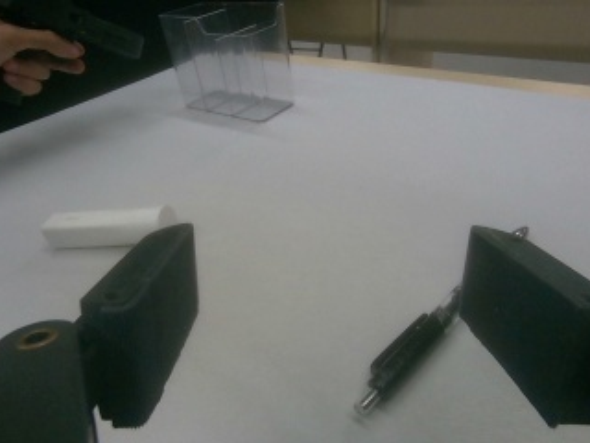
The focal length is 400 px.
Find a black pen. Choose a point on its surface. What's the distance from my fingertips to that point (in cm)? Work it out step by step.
Where the fingertips would meet: at (324, 252), depth ≈ 11.2 cm
Black pen: at (397, 359), depth ≈ 17.6 cm
Forward = object depth - fingertip depth = 17.6 - 11.2 = 6.4 cm
Right of the fingertips ≈ 3.8 cm
Down from the fingertips ≈ 5.2 cm
Straight-line distance = sqrt(forward^2 + right^2 + down^2) = sqrt(6.4^2 + 3.8^2 + 5.2^2) = 9.1 cm
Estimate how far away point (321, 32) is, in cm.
197.7
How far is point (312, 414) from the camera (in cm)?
16.9
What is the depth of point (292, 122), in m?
0.408
